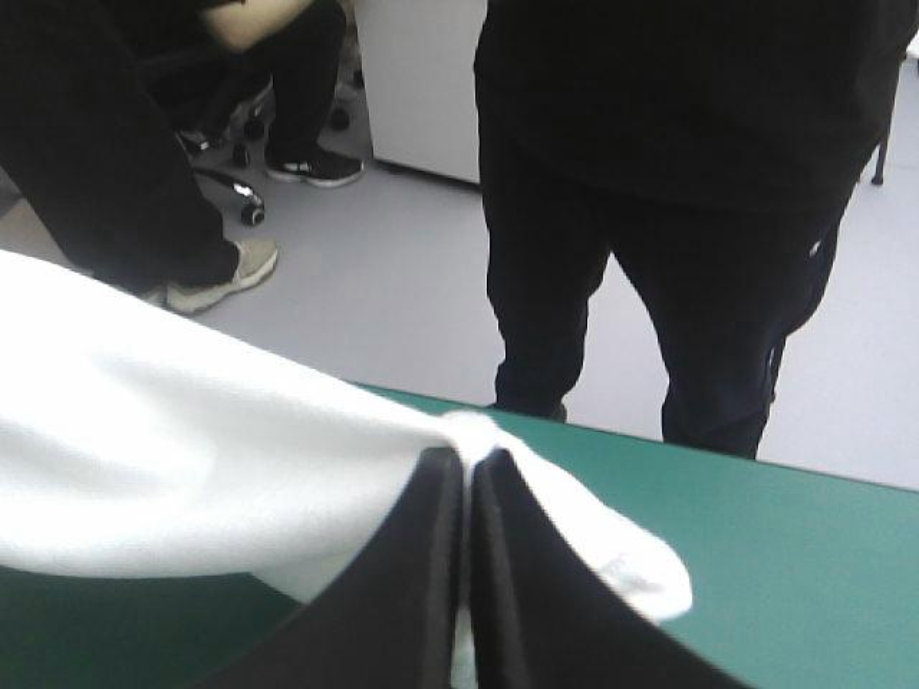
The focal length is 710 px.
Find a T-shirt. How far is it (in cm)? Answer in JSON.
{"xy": [733, 104], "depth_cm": 57.2}
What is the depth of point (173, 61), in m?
1.418
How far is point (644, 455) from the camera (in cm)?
50.4
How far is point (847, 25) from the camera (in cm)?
52.1
